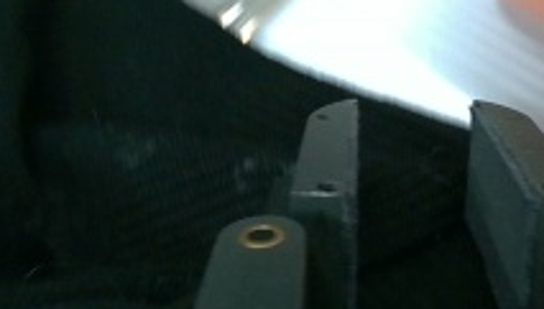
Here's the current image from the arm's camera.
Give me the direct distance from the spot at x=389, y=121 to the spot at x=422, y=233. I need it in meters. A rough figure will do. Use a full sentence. The distance from the spot at x=389, y=121 to the spot at x=422, y=233 is 0.03 m.
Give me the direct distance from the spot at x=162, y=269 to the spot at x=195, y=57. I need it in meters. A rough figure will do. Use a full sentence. The distance from the spot at x=162, y=269 to the spot at x=195, y=57 is 0.06 m.
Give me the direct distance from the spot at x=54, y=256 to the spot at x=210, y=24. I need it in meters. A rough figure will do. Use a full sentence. The distance from the spot at x=54, y=256 to the spot at x=210, y=24 is 0.07 m.
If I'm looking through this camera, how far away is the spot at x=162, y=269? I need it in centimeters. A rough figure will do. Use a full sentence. Relative to the camera, the spot at x=162, y=269 sits at a depth of 10 cm.
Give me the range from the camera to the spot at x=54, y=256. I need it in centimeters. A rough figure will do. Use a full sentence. From the viewpoint of this photo, the spot at x=54, y=256 is 11 cm away.
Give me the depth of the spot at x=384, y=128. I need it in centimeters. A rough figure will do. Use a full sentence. The camera is separated from the spot at x=384, y=128 by 11 cm.
